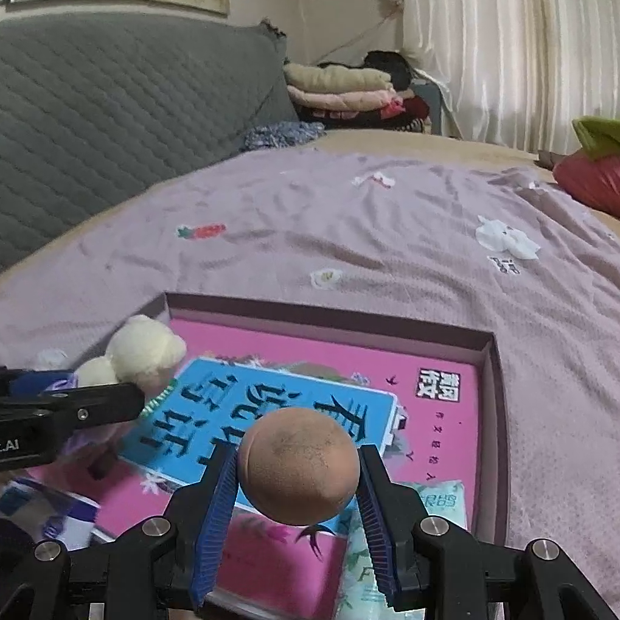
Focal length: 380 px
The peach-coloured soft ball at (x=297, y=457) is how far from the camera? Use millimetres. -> approximately 100 millimetres
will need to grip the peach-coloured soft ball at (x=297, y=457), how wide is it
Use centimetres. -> approximately 3.5 centimetres
